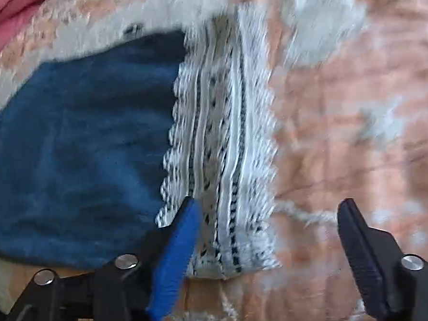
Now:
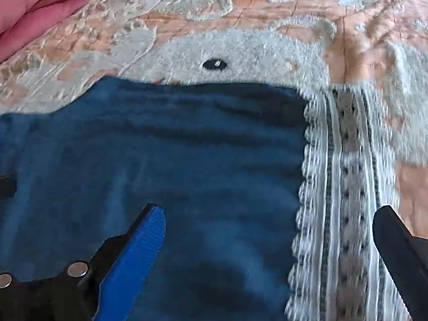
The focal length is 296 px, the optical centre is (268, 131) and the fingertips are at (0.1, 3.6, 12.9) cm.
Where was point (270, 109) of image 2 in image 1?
[162, 49]
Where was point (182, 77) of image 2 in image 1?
[103, 47]
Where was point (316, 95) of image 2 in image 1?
[197, 25]
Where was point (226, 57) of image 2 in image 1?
[142, 20]
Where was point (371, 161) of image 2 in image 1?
[238, 65]
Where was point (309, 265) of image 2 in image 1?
[178, 176]
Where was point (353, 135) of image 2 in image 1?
[223, 47]
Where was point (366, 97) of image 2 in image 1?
[241, 13]
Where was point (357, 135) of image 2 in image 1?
[226, 46]
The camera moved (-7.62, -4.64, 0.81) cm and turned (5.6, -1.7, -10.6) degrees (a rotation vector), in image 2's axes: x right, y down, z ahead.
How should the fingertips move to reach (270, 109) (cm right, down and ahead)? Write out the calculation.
Same point in image 1: (162, 49)
Lens distortion: too large to triangulate
Depth by eye ~ 24.1 cm
Right of the camera = (x - centre x) * depth / focal length = (270 - 268) * 24.1 / 296 = 0.2 cm
Down from the camera = (y - centre y) * depth / focal length = (109 - 131) * 24.1 / 296 = -1.8 cm
From the fingertips = (right, down, depth) - fingertips = (0.2, -1.8, 24.1) - (0.1, 3.6, 12.9) = (0.1, -5.4, 11.2) cm
If I closed now, would that point be between the fingertips? no
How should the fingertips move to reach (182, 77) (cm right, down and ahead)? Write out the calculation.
Same point in image 1: (103, 47)
Lens distortion: too large to triangulate
Depth by eye ~ 32.4 cm
Right of the camera ~ -9.9 cm
Down from the camera ~ -6.1 cm
From the fingertips = (right, down, depth) - fingertips = (-9.9, -6.1, 32.4) - (0.1, 3.6, 12.9) = (-10.0, -9.7, 19.5) cm
If I closed now, would that point be between the fingertips? no
